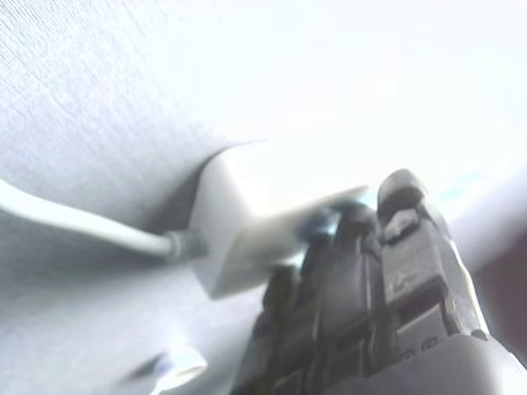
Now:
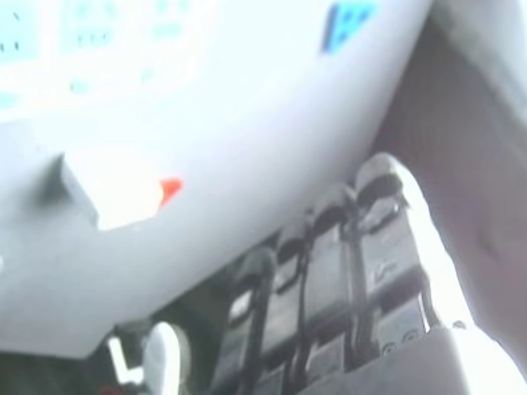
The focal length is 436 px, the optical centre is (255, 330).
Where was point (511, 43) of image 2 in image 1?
out of view
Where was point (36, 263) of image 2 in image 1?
[217, 355]
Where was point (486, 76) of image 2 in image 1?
out of view
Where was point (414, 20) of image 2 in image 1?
out of view
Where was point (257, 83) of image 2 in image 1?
[469, 200]
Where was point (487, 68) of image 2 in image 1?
out of view
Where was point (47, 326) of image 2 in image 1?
out of view
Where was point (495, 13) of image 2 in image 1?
out of view
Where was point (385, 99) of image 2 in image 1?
out of view
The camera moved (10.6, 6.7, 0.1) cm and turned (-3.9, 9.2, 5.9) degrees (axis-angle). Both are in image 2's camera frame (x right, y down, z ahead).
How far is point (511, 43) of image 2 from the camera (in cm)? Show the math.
In image 1: out of view, so can't triangulate
Depth by eye ≈ 45.1 cm
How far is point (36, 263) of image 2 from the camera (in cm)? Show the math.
In image 1: (217, 355)
Lens distortion: small
Without the rotation = (217, 355) rotated by (3.9, -9.2, -5.9) degrees = (146, 333)
Parallax in x = 146 − 36 = 110 px
Pixels from centre = 146 − 255 = -109 px
Depth = (focal length × move right − pixels from centre × move ahead) ÷ parallax = (436 × 10.6 − (-109) × 0.1) ÷ 110 = (4621.6 − (-10.9)) ÷ 110 = 4632.5 ÷ 110 = 42.1 cm
